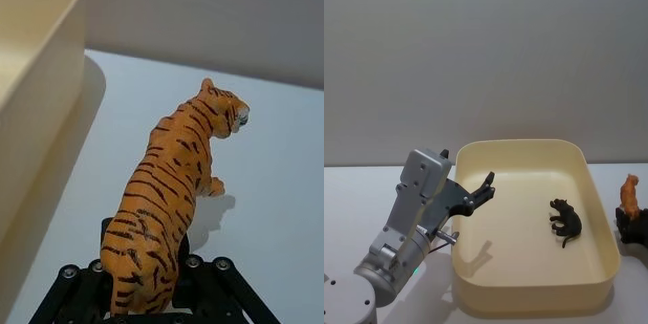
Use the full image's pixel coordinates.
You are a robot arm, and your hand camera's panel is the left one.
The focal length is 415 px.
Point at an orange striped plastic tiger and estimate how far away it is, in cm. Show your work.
Position in the image: (171, 190)
Endpoints: (128, 181), (194, 212)
Apparent size = √((194 - 128)² + (212 - 181)²) = 73 px
Physical size ≈ 2.7 cm
Distance = focal length · physical size / apparent size = 415 · 2.7 / 73 = 15.3 cm
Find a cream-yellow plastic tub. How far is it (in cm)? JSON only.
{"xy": [47, 84], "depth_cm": 19.5}
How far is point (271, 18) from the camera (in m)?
0.275
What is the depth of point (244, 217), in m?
0.220
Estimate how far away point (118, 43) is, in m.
0.320
